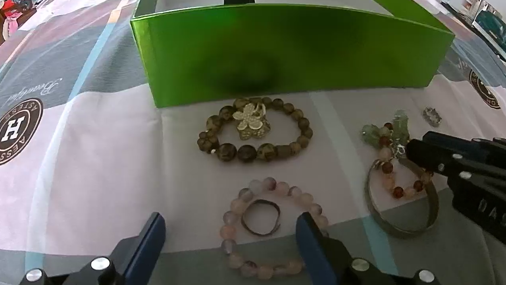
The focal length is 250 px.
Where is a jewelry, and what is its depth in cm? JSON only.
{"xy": [208, 144], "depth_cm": 14.8}
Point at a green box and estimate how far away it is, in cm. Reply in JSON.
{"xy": [210, 53], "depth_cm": 13.9}
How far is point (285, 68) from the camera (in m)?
0.159
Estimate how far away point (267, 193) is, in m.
0.136
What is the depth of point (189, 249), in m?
0.118
